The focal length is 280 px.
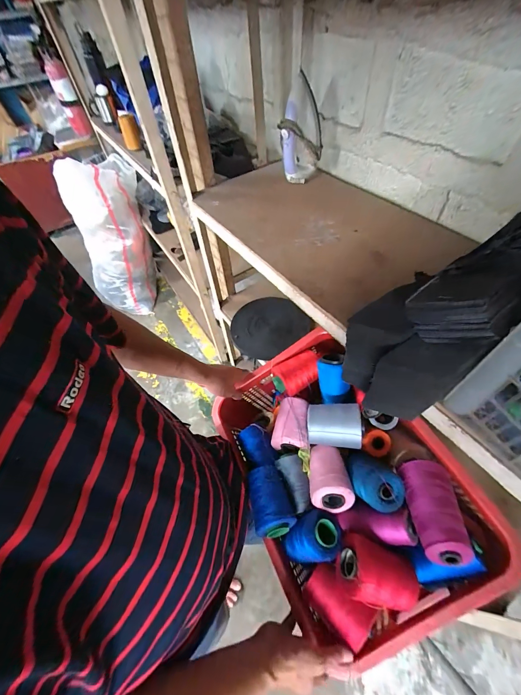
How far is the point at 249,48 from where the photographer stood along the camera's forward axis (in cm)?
93.7

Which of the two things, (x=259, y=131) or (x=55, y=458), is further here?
(x=259, y=131)

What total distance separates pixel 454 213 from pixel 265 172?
2.010 ft

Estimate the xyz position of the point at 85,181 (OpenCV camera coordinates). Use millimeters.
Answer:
(-965, -918, 1549)

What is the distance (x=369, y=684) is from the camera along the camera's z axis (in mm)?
933

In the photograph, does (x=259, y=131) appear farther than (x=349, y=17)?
Yes

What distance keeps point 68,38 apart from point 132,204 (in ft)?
2.506

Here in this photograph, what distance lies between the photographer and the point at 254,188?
863 mm

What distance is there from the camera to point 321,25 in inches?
31.48

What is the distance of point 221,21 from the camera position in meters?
0.994

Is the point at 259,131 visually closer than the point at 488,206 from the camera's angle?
No

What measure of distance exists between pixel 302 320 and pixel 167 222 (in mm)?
1236

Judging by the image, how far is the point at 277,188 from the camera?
88.5cm

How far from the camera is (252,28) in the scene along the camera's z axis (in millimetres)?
858

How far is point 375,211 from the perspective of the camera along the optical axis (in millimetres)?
772

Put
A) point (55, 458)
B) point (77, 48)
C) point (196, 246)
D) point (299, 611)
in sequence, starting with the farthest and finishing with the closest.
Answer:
point (77, 48)
point (196, 246)
point (299, 611)
point (55, 458)

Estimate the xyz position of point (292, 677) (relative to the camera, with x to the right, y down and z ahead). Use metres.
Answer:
(0.044, 0.455, 0.386)

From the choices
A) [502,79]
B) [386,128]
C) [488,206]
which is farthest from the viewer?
[386,128]

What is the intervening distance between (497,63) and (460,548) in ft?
2.711

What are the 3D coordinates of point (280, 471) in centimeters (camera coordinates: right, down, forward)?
(4.1, 24.7, 56.1)

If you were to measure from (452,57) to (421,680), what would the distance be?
5.681 ft

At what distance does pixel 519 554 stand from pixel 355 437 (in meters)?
0.266

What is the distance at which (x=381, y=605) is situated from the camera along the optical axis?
1.407 ft
